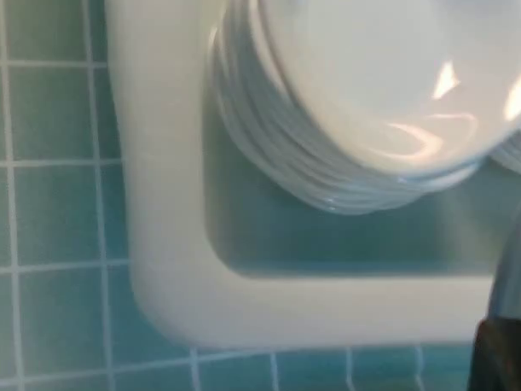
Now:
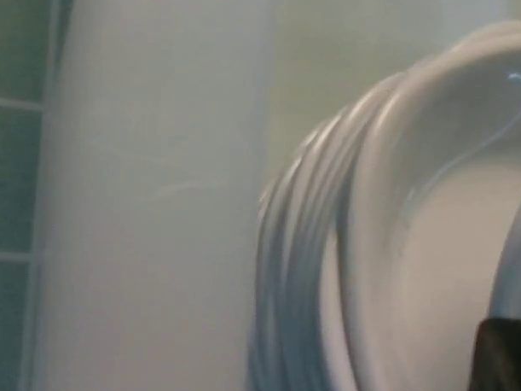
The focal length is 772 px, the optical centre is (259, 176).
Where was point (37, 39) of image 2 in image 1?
out of view
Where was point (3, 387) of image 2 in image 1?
[84, 142]
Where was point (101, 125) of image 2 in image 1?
out of view
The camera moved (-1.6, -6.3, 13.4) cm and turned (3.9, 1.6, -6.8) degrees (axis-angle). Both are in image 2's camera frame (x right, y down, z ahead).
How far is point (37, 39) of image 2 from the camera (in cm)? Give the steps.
Match in image 1: out of view, so can't triangulate
Depth by eye: about 25.1 cm
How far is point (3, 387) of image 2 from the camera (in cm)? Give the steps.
Match in image 1: (84, 142)
Lens distortion: small
Without the rotation = (84, 142) rotated by (-3.9, -1.6, 6.8) degrees = (64, 173)
Shift in y = 173 - 387 = -214 px
Pixels from centre = 173 - 176 = -3 px
Depth = (focal length * move down - pixels from centre * move ahead) / shift = (772 * (-6.3) - (-3) * 13.4) / (-214) = (-4863.6 - (-40.2)) / (-214) = -4823.4 / (-214) = 22.5 cm
